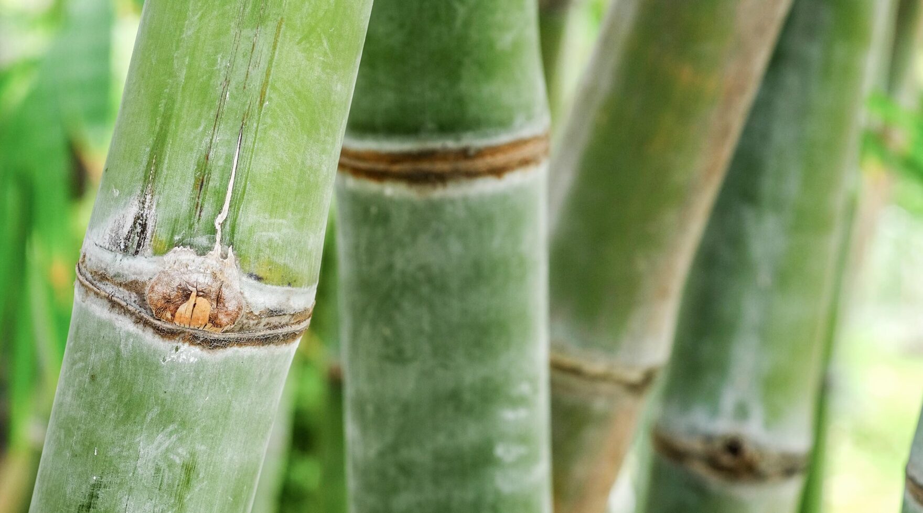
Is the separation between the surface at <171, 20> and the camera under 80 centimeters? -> Yep.
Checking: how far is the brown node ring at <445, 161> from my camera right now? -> I'd estimate 56.3 centimeters.
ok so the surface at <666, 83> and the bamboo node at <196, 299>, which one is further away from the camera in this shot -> That would be the surface at <666, 83>.
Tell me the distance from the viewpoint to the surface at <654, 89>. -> Looks like 68.1 centimeters.
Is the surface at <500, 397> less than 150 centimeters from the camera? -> Yep.
